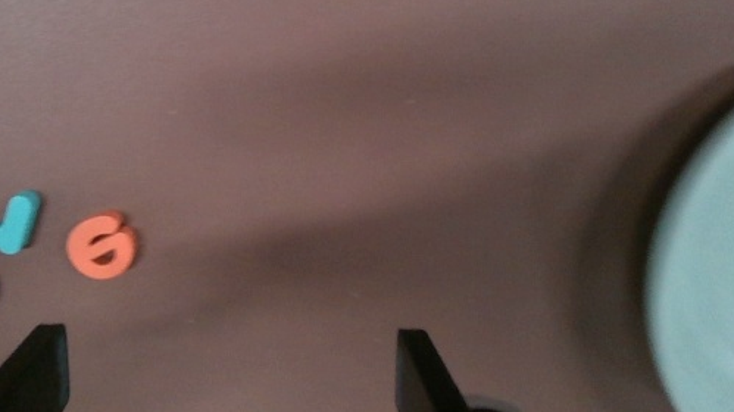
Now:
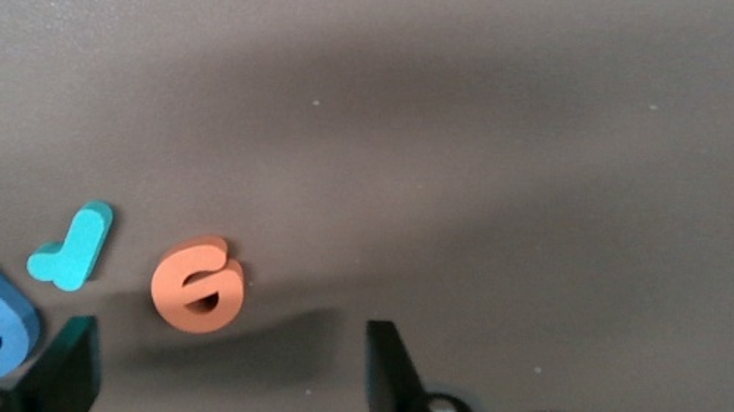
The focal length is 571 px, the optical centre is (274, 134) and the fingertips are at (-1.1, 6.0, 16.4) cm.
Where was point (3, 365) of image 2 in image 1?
out of view
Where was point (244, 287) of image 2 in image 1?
[135, 245]
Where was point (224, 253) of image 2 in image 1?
[118, 222]
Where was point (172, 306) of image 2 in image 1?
[82, 260]
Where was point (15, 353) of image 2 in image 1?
out of view
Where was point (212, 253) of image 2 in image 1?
[108, 222]
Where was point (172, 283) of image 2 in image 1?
[81, 244]
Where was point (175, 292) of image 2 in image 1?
[84, 250]
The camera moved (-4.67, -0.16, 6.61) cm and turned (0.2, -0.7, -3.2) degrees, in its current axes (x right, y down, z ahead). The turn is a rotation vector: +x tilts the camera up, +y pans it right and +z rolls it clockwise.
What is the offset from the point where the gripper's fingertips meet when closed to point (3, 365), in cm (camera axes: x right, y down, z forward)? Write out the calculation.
Match in image 1: out of view, so can't triangulate
Depth ≈ 16.3 cm
Right of the camera = (x - centre x) · depth / focal length = (3 - 274) · 16.3 / 571 = -7.7 cm
Down from the camera = (y - centre y) · depth / focal length = (365 - 134) · 16.3 / 571 = 6.6 cm
Offset = (right, down, depth) - fingertips = (-7.7, 6.6, 16.3) - (-1.1, 6.0, 16.4) = (-6.6, 0.6, -0.1) cm
Would closing now pinch that exact spot? no
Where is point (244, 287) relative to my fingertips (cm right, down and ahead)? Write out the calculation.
Match in image 1: (135, 245)
Lens distortion: small
Corrected for the turn = (135, 245) rotated by (-0.2, 0.7, 3.2) degrees = (136, 239)
Parallax in x = 136 - 244 = -108 px
Pixels from centre = 136 - 274 = -138 px
Depth = (focal length · move right - pixels from centre · move ahead) / parallax = (571 · (-4.67) - (-138) · 6.61) / (-108) = (-2666.57 - (-912.18)) / (-108) = -1754.39 / (-108) = 16.2 cm
Right of the camera = (x - centre x) · depth / focal length = (244 - 274) · 16.2 / 571 = -0.9 cm
Down from the camera = (y - centre y) · depth / focal length = (287 - 134) · 16.2 / 571 = 4.3 cm
Offset = (right, down, depth) - fingertips = (-0.9, 4.3, 16.2) - (-1.1, 6.0, 16.4) = (0.2, -1.7, -0.2) cm
Would closing now pinch that exact spot? maybe
